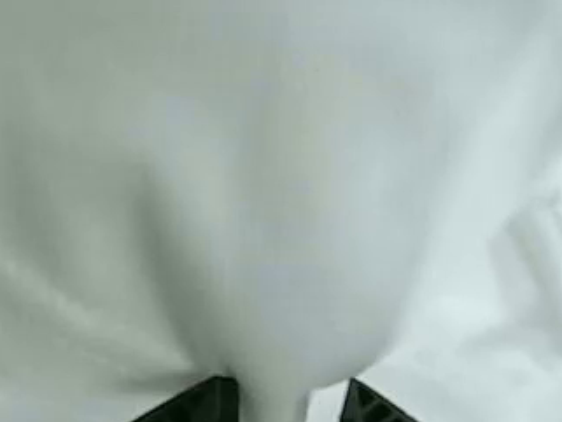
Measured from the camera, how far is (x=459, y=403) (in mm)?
145

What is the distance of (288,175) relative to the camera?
13.5 centimetres

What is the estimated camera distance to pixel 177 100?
132 millimetres

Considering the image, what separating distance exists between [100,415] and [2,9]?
0.232ft

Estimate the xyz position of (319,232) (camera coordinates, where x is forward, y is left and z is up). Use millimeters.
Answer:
(136, -7, -4)

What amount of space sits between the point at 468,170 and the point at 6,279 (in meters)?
0.082

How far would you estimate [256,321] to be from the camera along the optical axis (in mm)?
132

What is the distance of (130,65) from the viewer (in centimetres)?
13.1

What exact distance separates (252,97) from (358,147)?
0.019 metres

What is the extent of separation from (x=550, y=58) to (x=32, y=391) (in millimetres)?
106

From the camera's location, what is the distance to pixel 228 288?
131 millimetres

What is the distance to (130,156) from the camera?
133mm

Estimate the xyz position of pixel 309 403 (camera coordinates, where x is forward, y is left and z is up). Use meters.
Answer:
(0.136, -0.005, -0.034)

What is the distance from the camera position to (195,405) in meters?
0.125

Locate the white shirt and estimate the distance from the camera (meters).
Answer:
(231, 135), 0.133 meters
